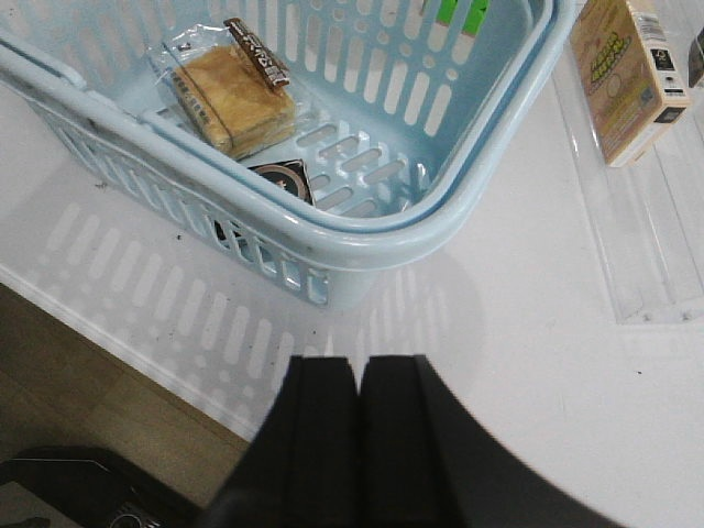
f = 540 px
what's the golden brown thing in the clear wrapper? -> a packaged baked snack
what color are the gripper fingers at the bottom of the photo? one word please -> black
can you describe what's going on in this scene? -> a plastic basket with slotted sides sits on a table with a few packaged snacks inside. off to the right there's a clear plastic tray with a small printed box by it. the gripper is in view at the bottom and isn't holding anything.
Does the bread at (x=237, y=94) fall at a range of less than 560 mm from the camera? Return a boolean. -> True
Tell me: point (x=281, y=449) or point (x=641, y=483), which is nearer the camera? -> Point (x=281, y=449)
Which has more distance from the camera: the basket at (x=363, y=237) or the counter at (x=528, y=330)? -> The counter
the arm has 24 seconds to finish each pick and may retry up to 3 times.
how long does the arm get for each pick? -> it gets 24 seconds for each pick.
